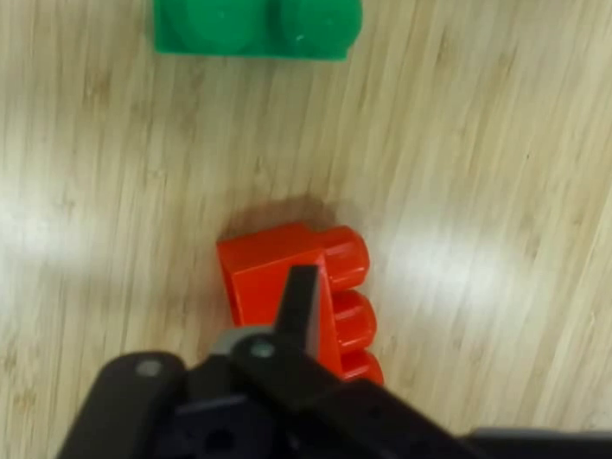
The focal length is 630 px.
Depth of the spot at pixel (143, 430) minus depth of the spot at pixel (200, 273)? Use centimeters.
Approx. -17.3 centimeters.
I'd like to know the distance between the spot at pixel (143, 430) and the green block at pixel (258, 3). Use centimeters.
Approx. 13.2 centimeters.
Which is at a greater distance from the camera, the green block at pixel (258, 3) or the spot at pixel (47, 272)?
The spot at pixel (47, 272).
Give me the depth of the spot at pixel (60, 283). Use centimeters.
Approx. 25.5 centimeters.
